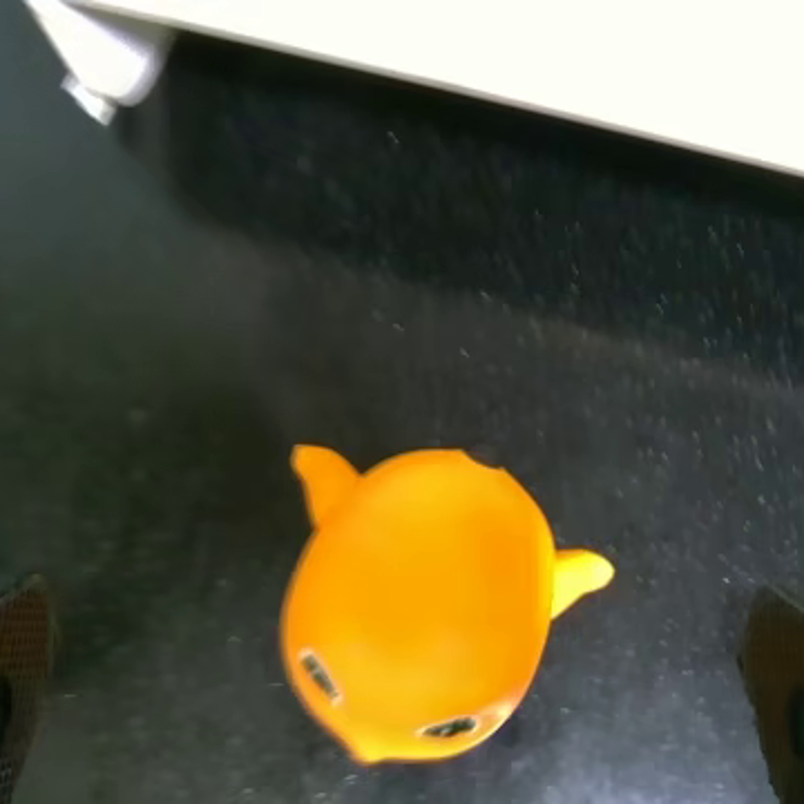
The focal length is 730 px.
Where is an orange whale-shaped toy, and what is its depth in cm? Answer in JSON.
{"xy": [420, 604], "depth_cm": 14.9}
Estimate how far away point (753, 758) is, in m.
0.250
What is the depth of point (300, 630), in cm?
16.0
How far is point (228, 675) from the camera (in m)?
0.269
